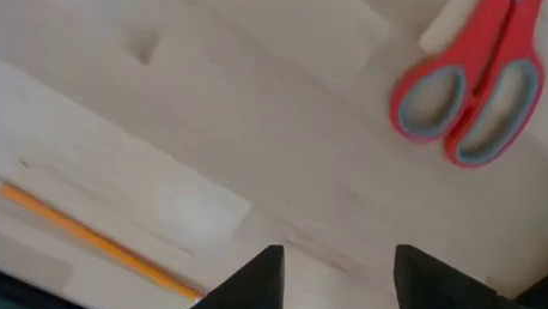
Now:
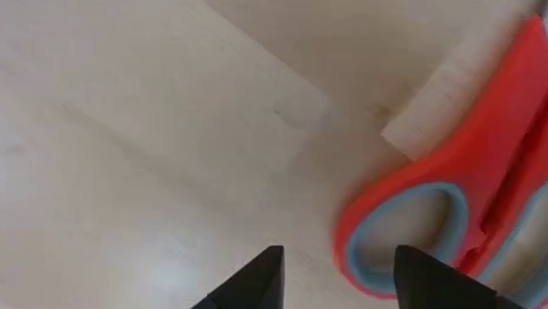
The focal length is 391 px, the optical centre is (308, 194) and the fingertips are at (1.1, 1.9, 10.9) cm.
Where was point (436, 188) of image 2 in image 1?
[449, 70]
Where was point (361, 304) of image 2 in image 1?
[405, 151]
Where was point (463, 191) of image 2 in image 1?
[464, 70]
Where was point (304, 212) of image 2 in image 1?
[372, 92]
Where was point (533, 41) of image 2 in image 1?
out of view
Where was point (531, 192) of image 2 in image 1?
[500, 70]
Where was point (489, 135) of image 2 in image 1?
[477, 38]
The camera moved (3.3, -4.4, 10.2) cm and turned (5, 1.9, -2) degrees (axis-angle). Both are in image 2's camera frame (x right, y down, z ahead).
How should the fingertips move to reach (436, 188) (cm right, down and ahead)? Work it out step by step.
In image 1: (449, 70)
Lens distortion: small
Corrected for the turn = (449, 70) rotated by (-5, -1.9, 2) degrees = (435, 112)
Shift in y = 112 - 188 = -76 px
Pixels from centre = 112 - 194 = -82 px
Depth = (focal length * move down - pixels from centre * move ahead) / shift = (391 * (-4.4) - (-82) * 10.2) / (-76) = (-1720.4 - (-836.4)) / (-76) = -884 / (-76) = 11.6 cm
Right of the camera = (x - centre x) * depth / focal length = (436 - 308) * 11.6 / 391 = 3.8 cm
Down from the camera = (y - centre y) * depth / focal length = (188 - 194) * 11.6 / 391 = -0.2 cm
From the fingertips = (right, down, depth) - fingertips = (3.8, -0.2, 11.6) - (1.1, 1.9, 10.9) = (2.7, -2.1, 0.7) cm
Would closing now pinch that exact spot? maybe
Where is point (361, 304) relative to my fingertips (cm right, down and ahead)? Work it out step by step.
In image 1: (405, 151)
Lens distortion: small
Corrected for the turn = (405, 151) rotated by (-5, -1.9, 2) degrees = (392, 189)
Shift in y = 189 - 304 = -115 px
Pixels from centre = 189 - 194 = -5 px
Depth = (focal length * move down - pixels from centre * move ahead) / shift = (391 * (-4.4) - (-5) * 10.2) / (-115) = (-1720.4 - (-51)) / (-115) = -1669.4 / (-115) = 14.5 cm
Right of the camera = (x - centre x) * depth / focal length = (361 - 308) * 14.5 / 391 = 2.0 cm
Down from the camera = (y - centre y) * depth / focal length = (304 - 194) * 14.5 / 391 = 4.1 cm
From the fingertips = (right, down, depth) - fingertips = (2.0, 4.1, 14.5) - (1.1, 1.9, 10.9) = (0.9, 2.2, 3.6) cm
Would closing now pinch that exact spot? no
